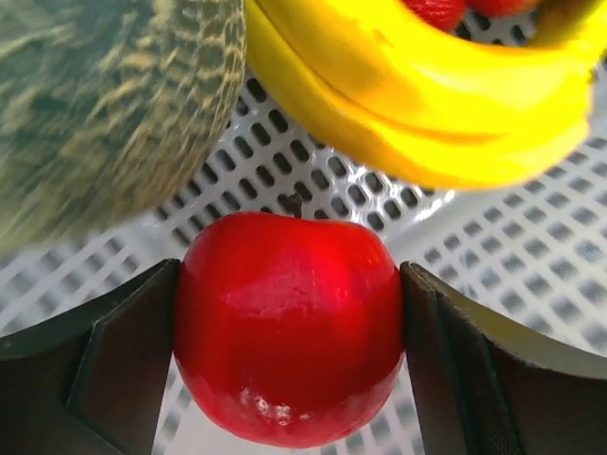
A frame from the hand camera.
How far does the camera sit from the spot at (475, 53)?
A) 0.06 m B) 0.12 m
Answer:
B) 0.12 m
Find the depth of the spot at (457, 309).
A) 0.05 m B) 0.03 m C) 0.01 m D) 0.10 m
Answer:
D) 0.10 m
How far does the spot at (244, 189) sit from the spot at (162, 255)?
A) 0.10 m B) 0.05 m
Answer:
B) 0.05 m
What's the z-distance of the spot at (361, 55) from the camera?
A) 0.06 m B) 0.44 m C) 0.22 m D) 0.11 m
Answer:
D) 0.11 m
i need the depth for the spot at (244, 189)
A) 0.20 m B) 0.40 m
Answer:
A) 0.20 m
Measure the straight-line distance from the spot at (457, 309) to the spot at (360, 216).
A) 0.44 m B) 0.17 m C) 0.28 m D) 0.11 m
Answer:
D) 0.11 m
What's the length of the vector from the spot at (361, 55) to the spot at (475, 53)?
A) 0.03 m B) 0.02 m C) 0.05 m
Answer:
A) 0.03 m
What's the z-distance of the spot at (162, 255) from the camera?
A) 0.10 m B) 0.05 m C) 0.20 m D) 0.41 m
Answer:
C) 0.20 m
